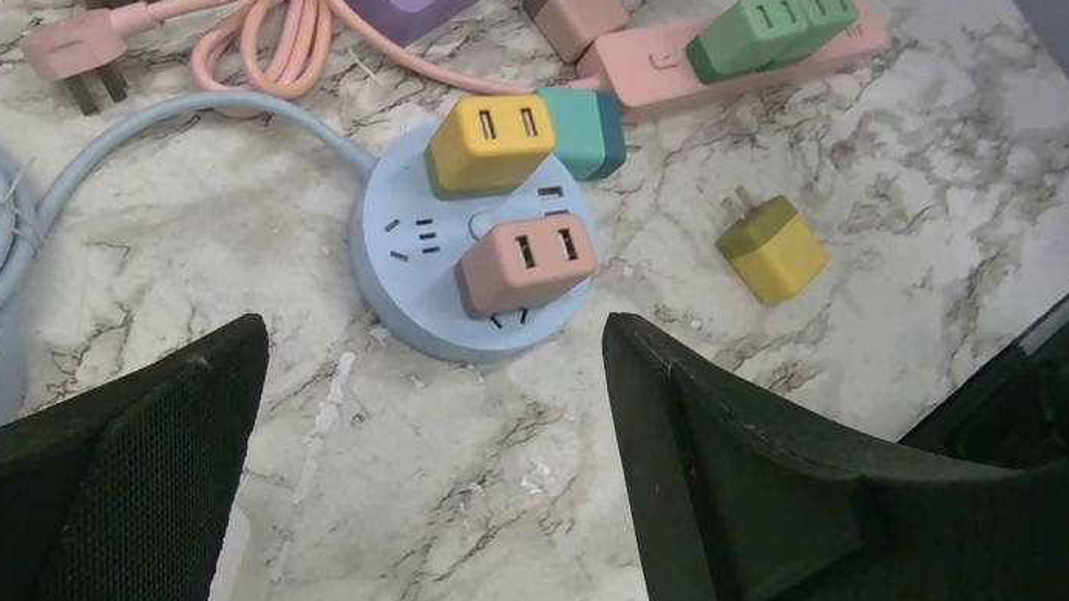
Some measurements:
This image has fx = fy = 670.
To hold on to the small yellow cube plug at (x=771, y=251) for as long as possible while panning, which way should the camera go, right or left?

Right.

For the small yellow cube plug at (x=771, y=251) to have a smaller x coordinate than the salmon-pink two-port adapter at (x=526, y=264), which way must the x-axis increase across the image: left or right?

Left.

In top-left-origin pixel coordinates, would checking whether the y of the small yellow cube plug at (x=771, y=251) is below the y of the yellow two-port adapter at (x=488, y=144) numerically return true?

No.

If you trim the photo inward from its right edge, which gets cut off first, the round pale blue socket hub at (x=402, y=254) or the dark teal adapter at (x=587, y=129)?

The dark teal adapter.

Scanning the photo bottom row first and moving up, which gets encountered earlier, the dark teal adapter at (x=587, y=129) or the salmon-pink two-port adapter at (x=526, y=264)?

The salmon-pink two-port adapter.

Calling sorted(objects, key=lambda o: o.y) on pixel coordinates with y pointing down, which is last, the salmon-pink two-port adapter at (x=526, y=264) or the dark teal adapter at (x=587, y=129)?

The salmon-pink two-port adapter.

